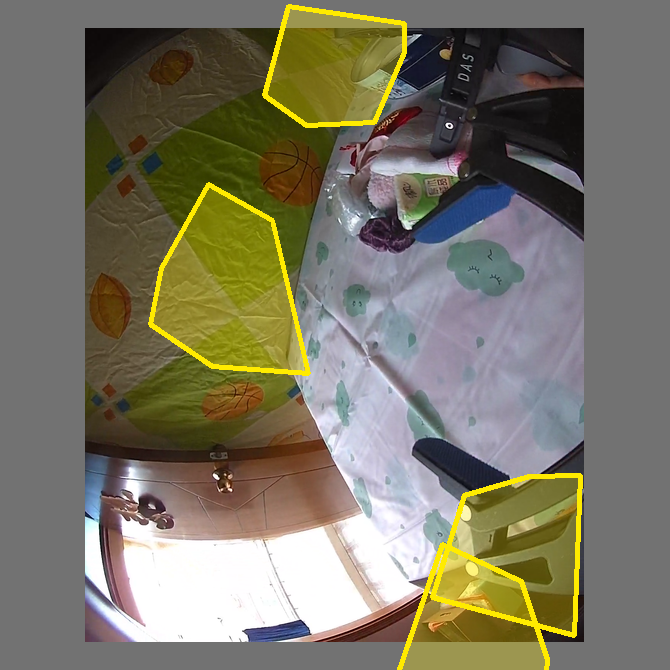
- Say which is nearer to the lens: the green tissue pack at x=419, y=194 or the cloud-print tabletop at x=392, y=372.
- the green tissue pack
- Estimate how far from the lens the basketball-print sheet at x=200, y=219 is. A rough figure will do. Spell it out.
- three hundred twenty-seven millimetres
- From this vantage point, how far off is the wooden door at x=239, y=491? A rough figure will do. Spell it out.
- six hundred thirteen millimetres
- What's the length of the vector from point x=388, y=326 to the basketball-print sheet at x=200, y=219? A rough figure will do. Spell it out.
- three hundred eighty-six millimetres
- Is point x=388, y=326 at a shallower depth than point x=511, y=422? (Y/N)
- N
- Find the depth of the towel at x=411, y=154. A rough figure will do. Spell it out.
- one hundred thirty-six millimetres
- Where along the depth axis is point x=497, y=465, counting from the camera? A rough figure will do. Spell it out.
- one hundred thirty-one millimetres
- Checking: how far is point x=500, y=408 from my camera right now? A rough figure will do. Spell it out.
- one hundred thirty-eight millimetres
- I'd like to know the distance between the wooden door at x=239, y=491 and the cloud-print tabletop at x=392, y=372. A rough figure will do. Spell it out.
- seven hundred thirty millimetres
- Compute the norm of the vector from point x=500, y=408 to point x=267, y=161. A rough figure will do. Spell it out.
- five hundred nine millimetres
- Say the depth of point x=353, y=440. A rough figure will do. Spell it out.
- three hundred twelve millimetres
